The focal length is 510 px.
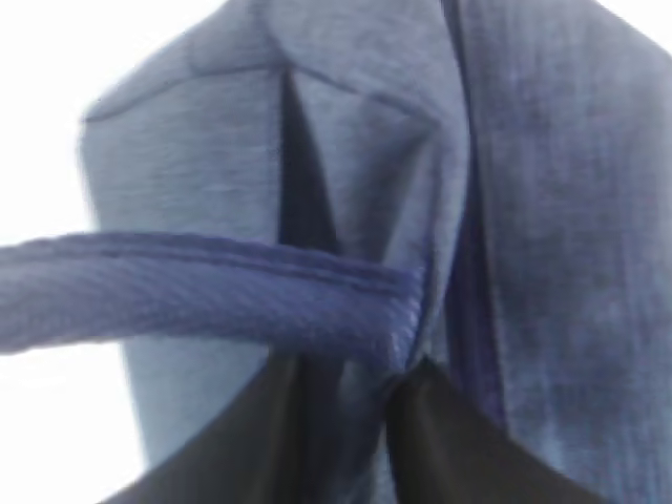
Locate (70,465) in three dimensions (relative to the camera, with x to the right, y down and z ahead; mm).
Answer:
(-104, 91, 205)

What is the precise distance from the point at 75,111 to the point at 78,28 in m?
0.031

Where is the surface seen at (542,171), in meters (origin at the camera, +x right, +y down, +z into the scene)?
(0.047, -0.014, 0.117)

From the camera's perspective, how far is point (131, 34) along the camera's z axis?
20.2 centimetres

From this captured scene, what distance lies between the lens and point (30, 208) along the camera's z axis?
0.191 meters

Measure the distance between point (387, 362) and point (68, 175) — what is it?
15.9 cm

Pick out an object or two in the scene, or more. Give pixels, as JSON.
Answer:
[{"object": "handle strap", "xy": [209, 290]}]

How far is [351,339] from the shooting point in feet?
0.288

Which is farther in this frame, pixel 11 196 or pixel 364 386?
pixel 11 196

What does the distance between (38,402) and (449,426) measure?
0.596 ft

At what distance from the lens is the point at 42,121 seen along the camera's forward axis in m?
0.191

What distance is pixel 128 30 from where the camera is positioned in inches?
7.94

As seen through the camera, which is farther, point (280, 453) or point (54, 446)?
point (54, 446)

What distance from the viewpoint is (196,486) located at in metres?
0.061

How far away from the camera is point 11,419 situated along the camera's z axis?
0.194 metres

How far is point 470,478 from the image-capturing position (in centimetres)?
6.5

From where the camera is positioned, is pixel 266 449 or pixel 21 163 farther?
pixel 21 163

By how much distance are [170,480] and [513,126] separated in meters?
0.098
